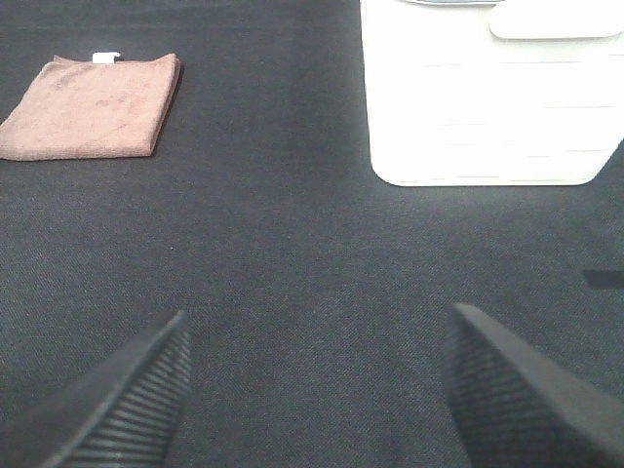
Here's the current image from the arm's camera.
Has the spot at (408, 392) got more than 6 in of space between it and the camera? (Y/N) Y
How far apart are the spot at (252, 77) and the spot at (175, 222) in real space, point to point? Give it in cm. 23.1 cm
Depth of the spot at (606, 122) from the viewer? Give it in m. 0.387 m
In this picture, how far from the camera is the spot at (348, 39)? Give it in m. 0.640 m
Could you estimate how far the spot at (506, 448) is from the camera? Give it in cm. 8.9 cm
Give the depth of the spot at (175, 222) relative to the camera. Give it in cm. 45.3 cm
